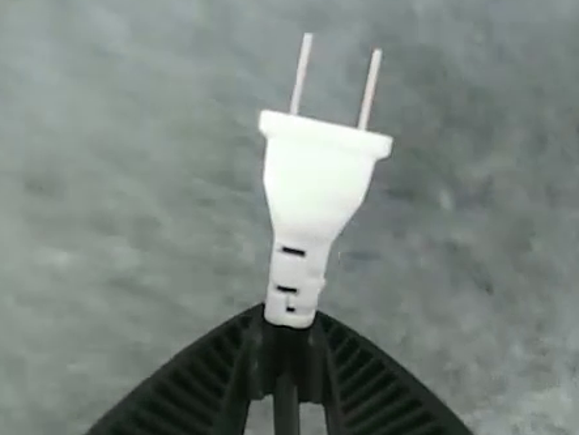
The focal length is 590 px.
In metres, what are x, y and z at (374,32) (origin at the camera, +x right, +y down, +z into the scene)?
(0.020, -0.044, 0.142)

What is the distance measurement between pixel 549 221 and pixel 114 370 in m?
0.13

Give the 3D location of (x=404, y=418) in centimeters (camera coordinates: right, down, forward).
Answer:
(1.9, 3.3, 9.6)

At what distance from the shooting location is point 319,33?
0.464 feet

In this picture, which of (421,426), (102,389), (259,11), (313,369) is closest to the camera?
(421,426)

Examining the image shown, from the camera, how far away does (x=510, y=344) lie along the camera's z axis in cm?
17.4

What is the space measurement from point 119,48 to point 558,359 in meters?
0.15

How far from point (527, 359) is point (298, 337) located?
90 mm

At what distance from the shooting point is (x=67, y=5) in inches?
5.47

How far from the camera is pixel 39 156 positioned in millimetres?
152

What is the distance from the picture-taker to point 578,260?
16.5 centimetres

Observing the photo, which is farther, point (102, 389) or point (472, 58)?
point (102, 389)

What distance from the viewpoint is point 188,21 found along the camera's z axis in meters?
0.14

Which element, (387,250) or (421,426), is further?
(387,250)

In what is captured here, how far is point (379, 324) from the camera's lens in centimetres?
17.1

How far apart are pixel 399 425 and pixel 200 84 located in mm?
92

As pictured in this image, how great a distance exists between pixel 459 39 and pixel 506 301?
75 millimetres

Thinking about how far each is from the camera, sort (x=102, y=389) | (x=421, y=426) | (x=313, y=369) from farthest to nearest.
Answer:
(x=102, y=389)
(x=313, y=369)
(x=421, y=426)

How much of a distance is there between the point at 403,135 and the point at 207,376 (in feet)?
0.26

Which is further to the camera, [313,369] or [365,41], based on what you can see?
[365,41]

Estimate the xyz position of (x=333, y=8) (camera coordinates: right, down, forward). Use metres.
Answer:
(0.010, -0.049, 0.140)

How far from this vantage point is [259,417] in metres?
0.18

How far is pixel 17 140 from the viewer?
0.15m
